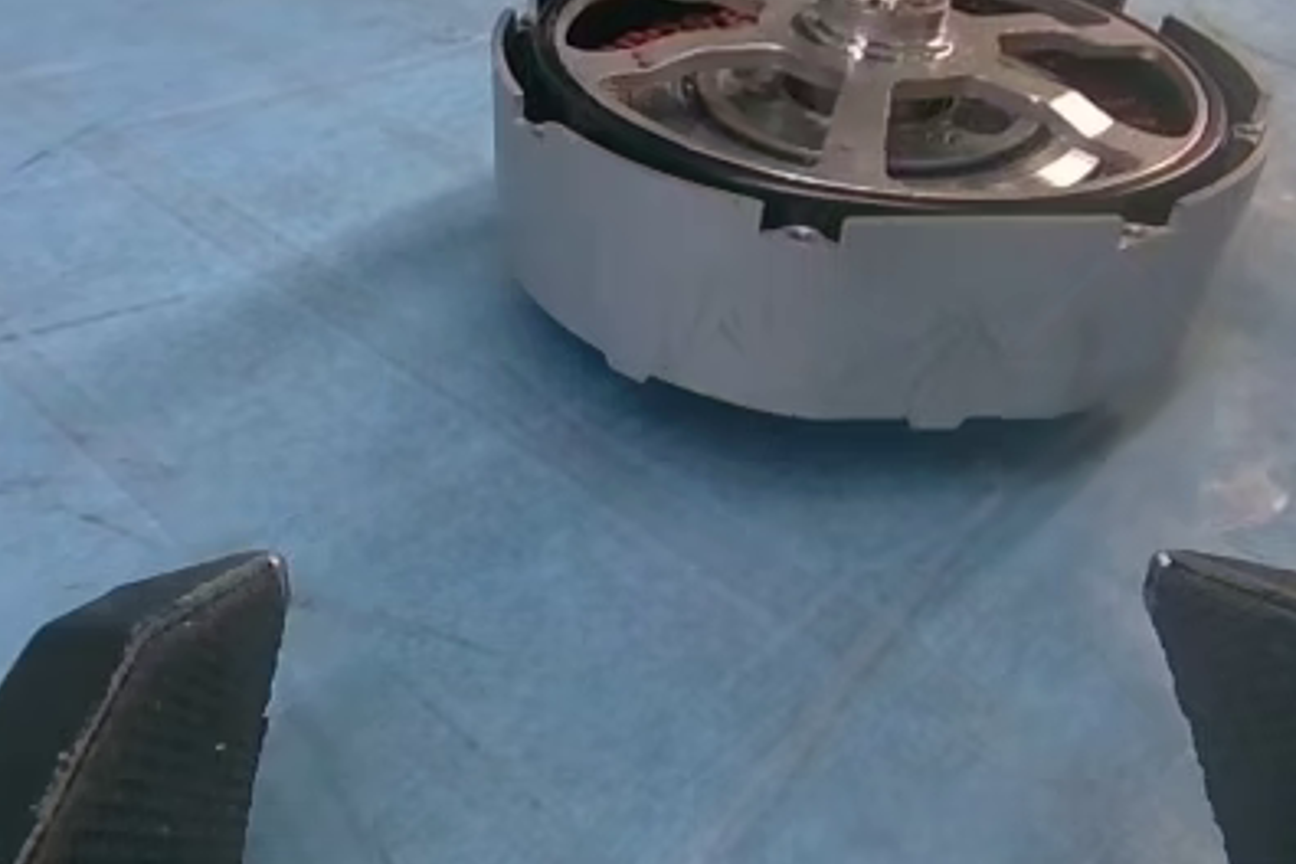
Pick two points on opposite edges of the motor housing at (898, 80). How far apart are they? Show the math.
Real size ~ 8.8 cm
Endpoints: (492, 80), (1255, 80)
Size in pixels = 1255 - 492 = 763 px
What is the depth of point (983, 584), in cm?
13.2
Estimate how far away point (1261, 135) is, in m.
0.138
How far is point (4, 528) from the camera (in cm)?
13.7
